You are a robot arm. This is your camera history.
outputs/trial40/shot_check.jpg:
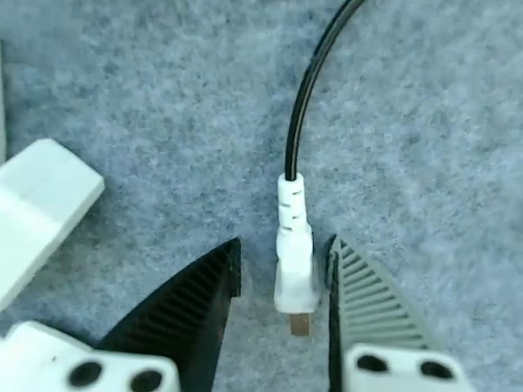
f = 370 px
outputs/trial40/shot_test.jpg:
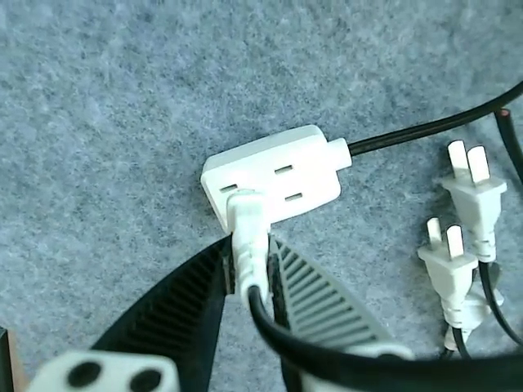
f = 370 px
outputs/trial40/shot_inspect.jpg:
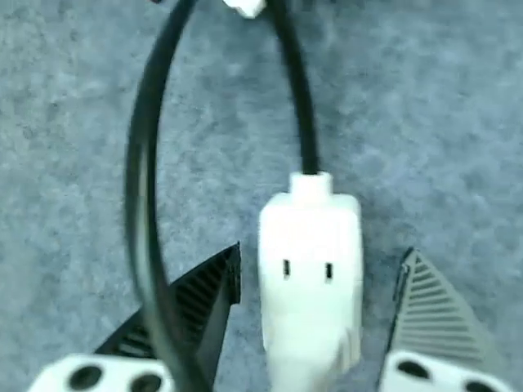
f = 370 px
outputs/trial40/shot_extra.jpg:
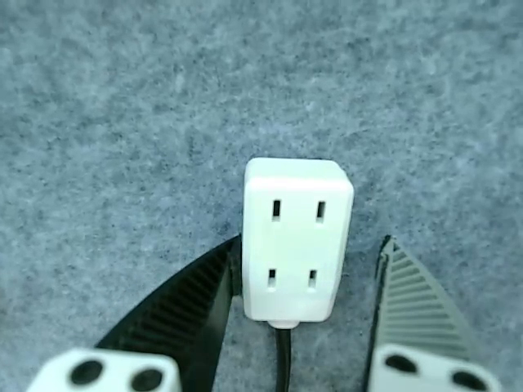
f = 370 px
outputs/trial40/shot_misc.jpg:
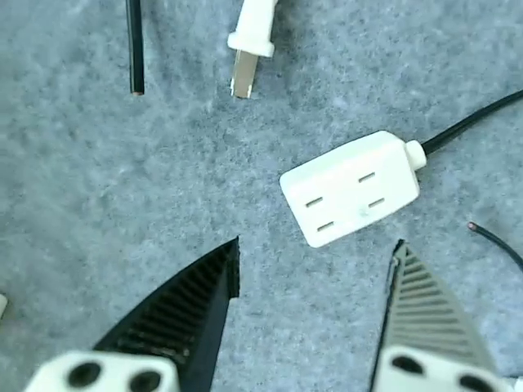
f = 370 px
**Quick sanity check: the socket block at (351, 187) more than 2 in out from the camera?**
Yes

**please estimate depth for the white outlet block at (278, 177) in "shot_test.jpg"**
6 in

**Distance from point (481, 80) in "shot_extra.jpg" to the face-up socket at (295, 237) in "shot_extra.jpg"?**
3 in

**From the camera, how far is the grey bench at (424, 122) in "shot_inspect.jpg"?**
4 in

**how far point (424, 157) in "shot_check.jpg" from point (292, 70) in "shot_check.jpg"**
2 in

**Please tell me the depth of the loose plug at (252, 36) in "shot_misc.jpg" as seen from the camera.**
5 in

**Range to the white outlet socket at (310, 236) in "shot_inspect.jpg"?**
4 in

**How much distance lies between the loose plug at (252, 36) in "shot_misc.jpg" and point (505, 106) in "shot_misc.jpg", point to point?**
4 in

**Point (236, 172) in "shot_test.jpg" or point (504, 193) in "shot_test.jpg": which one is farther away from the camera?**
Point (504, 193) in "shot_test.jpg"

